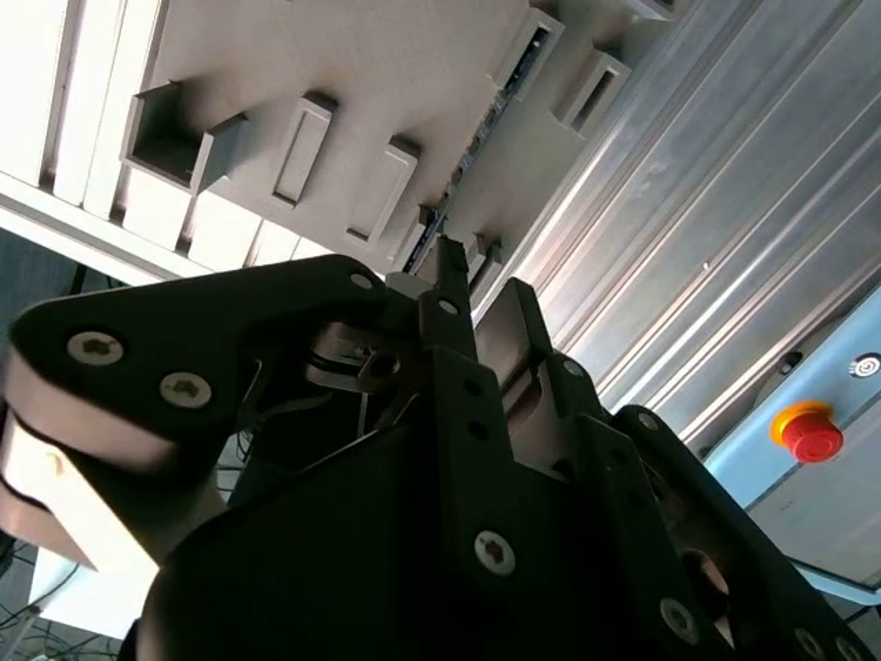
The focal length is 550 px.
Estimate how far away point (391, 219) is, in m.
0.30
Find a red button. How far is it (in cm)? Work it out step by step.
Location: (812, 437)
Endpoints: (794, 456), (829, 421)
Apparent size = sqrt((829 - 794)^2 + (456 - 421)^2) = 49 px
True size ≈ 2.8 cm
Distance = focal length * true size / apparent size = 550 * 2.8 / 49 = 31.4 cm
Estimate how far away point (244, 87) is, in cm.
27.1
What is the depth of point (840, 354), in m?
0.30
